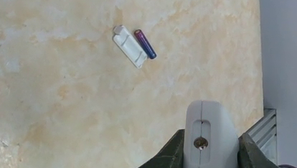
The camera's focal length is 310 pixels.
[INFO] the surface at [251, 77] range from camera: 682 mm
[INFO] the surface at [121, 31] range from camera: 391 mm
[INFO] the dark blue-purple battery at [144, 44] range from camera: 417 mm
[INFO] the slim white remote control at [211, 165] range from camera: 103 mm
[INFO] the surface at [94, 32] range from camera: 365 mm
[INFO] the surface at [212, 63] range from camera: 550 mm
